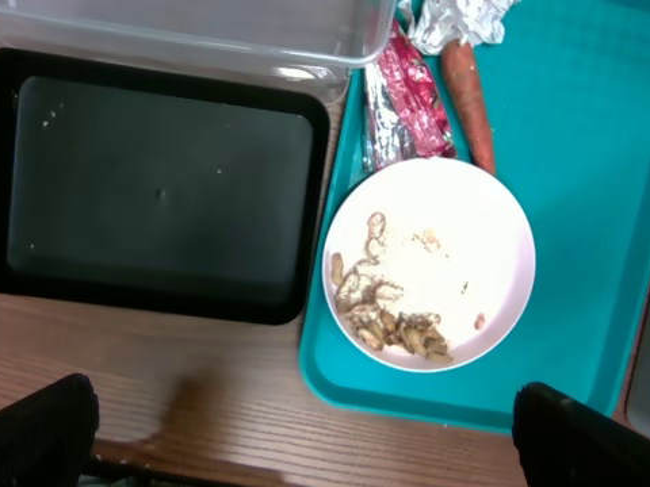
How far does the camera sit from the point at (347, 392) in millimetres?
405 mm.
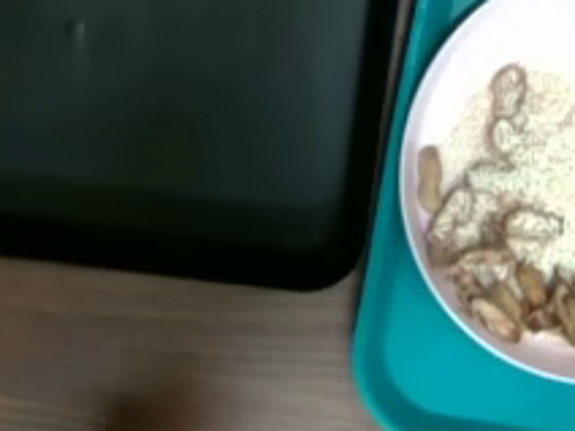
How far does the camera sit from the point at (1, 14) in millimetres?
382 mm.
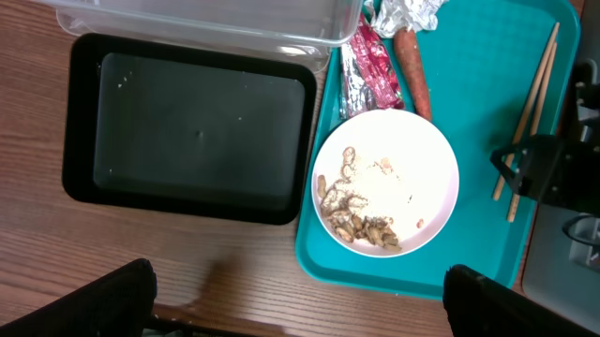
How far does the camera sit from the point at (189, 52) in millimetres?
358 mm.
